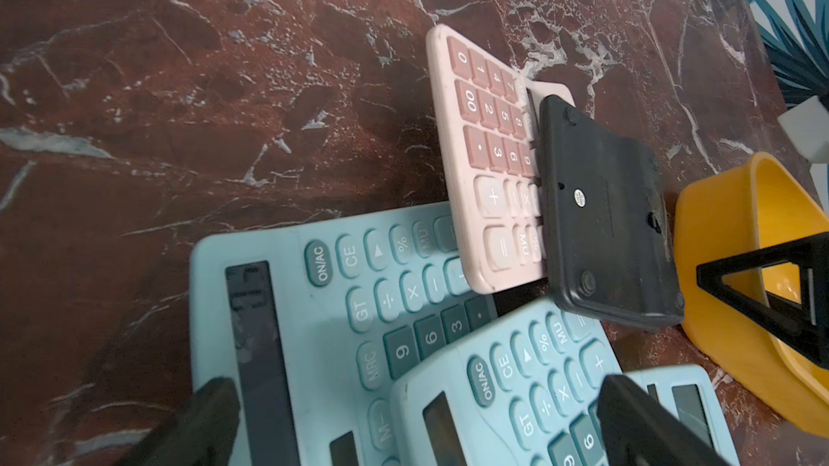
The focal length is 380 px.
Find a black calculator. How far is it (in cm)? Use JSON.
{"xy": [602, 209], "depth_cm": 22.0}
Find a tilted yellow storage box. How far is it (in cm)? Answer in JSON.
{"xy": [719, 227], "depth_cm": 28.3}
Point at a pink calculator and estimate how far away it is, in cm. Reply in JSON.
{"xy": [480, 158], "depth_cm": 17.0}
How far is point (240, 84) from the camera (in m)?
0.186
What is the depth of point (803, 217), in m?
0.347
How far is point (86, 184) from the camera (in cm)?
14.8
